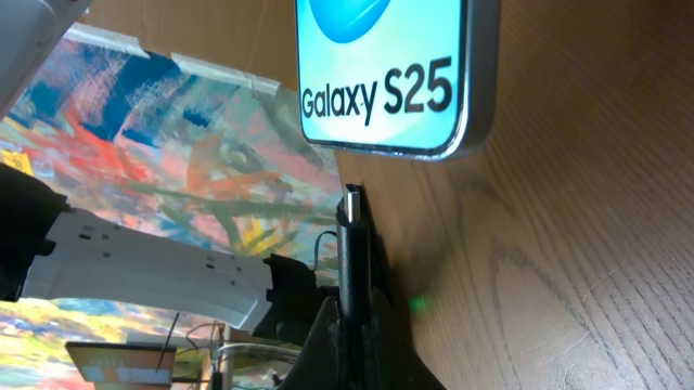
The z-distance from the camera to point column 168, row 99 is 81 cm.
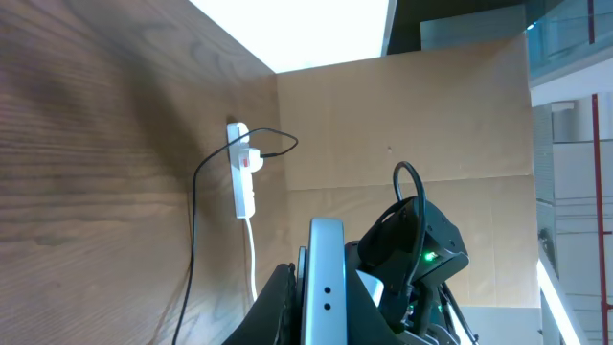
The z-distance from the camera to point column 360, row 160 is 106 cm.
